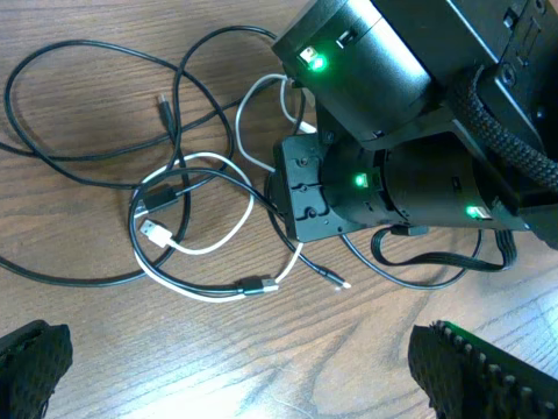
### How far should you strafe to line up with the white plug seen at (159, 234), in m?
left by 0.069 metres

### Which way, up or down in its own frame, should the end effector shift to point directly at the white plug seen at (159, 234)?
down

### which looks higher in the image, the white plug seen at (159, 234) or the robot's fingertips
the white plug seen at (159, 234)

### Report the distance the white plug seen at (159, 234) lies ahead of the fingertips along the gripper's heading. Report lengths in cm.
approximately 20.3 centimetres

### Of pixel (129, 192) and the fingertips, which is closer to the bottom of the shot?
the fingertips

